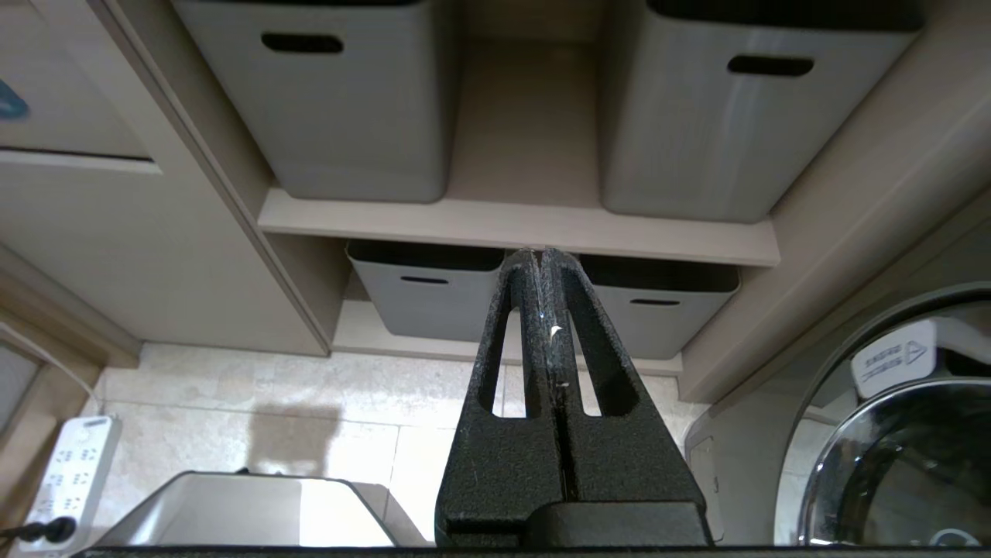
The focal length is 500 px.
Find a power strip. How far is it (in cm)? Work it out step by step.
Pixel: (70, 490)
Opposite edges: (44, 477), (100, 495)
Size in pixels = √((100 − 44)² + (495 − 477)²) = 59 px
Physical size ≈ 10.6 cm
Depth = focal length × physical size / size in pixels = 500 × 10.6 / 59 = 89.8 cm
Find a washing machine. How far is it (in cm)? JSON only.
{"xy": [838, 454], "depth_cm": 53.0}
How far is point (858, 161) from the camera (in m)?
0.526
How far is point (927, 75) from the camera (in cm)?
44.2
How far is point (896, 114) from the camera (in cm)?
47.6
